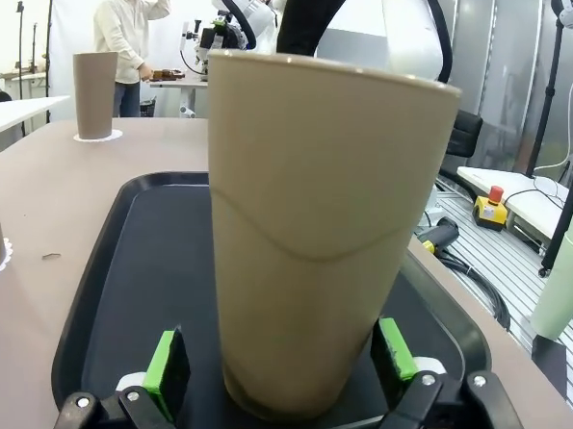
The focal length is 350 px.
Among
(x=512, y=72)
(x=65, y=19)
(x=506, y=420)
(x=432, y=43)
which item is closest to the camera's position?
(x=506, y=420)

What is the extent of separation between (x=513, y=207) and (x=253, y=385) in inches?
34.28

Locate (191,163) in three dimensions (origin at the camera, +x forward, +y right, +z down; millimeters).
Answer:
(500, -141, -76)

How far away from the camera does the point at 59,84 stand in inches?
86.65

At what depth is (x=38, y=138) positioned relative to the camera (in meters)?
0.554

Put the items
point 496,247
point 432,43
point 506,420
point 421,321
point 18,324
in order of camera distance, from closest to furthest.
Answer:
1. point 506,420
2. point 18,324
3. point 421,321
4. point 432,43
5. point 496,247

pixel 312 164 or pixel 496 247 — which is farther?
pixel 496 247

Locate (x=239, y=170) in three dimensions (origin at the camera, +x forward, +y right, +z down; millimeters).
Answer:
(97, -13, -12)

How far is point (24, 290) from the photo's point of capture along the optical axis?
0.196 meters

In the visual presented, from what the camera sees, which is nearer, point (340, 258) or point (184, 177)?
point (340, 258)

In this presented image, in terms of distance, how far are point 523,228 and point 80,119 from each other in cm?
102.5

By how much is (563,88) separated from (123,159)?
2.930m

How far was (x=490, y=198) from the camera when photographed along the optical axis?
0.778 meters

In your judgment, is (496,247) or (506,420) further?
(496,247)

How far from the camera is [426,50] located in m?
0.539

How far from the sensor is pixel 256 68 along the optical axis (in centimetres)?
8.0

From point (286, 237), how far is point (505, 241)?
2.661 feet

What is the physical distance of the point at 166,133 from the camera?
655mm

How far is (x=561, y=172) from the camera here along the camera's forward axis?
212.7 centimetres

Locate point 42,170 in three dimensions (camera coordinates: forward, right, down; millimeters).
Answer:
(403, -339, -63)

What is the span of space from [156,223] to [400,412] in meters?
0.274

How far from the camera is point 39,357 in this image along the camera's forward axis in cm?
15.1

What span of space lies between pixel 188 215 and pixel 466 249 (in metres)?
0.582
